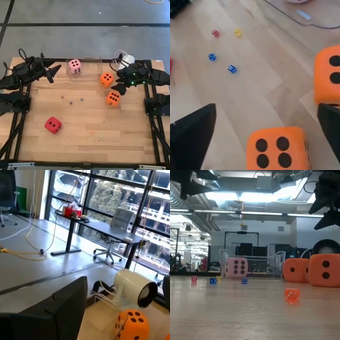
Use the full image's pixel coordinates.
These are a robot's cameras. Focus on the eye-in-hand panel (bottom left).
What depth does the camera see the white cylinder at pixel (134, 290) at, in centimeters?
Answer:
52.0 cm
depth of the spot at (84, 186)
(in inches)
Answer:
158.1 in
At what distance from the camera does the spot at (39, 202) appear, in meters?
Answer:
4.696 m
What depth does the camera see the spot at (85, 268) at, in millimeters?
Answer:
2724 mm
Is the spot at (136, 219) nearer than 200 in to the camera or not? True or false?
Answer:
True
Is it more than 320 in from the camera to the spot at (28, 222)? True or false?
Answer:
False
